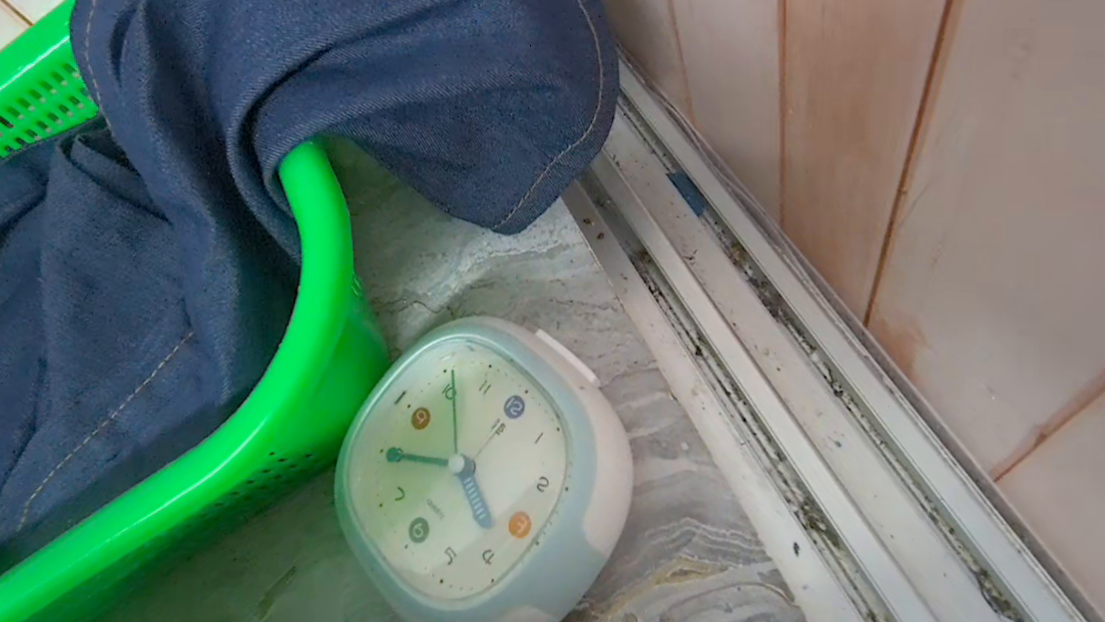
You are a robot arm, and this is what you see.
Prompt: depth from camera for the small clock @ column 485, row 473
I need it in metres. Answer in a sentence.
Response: In camera coordinates, the small clock @ column 485, row 473 has a depth of 0.230 m.

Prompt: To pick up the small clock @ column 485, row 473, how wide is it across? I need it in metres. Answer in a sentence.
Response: Measured across, the small clock @ column 485, row 473 comes to 0.102 m.

